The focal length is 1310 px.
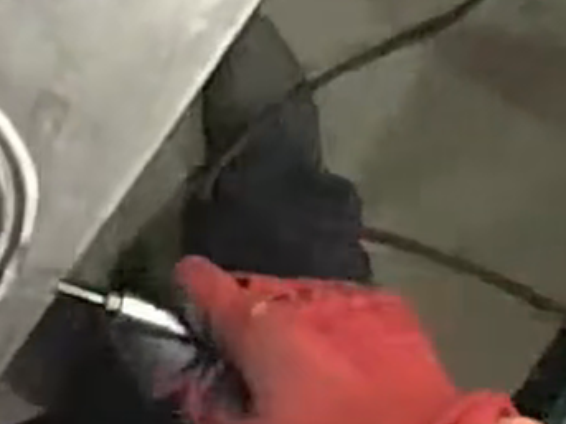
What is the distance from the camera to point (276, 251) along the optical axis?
1.071 m

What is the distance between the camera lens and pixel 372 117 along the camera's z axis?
133.3 cm

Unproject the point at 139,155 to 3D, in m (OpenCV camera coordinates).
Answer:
(-0.057, -0.022, 0.519)

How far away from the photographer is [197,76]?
519 mm

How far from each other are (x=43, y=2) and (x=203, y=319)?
142 mm

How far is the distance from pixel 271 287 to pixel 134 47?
112 millimetres

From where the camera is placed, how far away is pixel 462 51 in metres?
1.334

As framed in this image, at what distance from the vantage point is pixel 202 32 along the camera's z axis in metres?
0.516

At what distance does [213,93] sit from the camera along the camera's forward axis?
1.272 meters

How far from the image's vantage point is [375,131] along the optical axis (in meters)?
1.338

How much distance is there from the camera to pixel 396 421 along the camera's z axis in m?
0.446

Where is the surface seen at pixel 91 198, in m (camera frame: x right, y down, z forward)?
(-0.076, -0.005, 0.517)

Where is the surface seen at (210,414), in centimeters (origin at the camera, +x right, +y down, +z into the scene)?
(-2.6, 7.2, 47.2)

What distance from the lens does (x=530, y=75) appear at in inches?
52.87

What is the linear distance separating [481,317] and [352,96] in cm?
25.0
